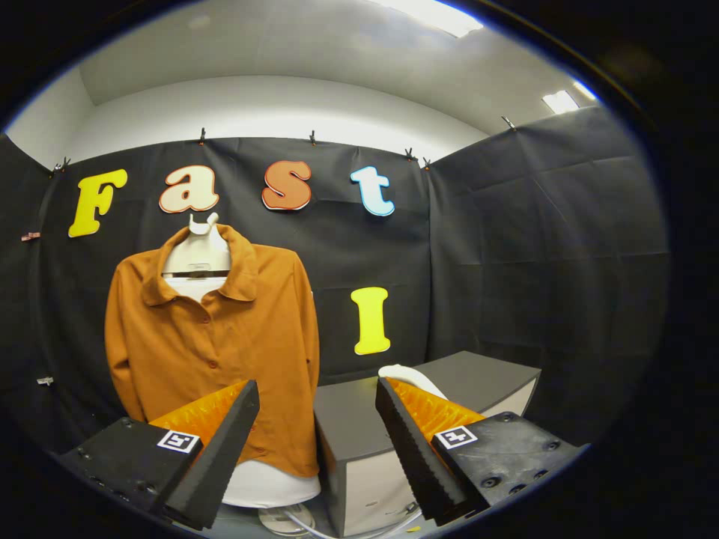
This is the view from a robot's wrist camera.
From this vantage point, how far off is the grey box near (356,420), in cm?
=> Roughly 38.9 cm
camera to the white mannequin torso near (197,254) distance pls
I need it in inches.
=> Roughly 15.6 in
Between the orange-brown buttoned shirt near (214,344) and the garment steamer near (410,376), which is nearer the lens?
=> The orange-brown buttoned shirt
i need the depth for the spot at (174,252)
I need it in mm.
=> Roughly 372 mm
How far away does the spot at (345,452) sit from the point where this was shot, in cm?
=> Roughly 27.8 cm
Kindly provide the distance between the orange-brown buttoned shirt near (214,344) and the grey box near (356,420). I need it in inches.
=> Roughly 12.4 in
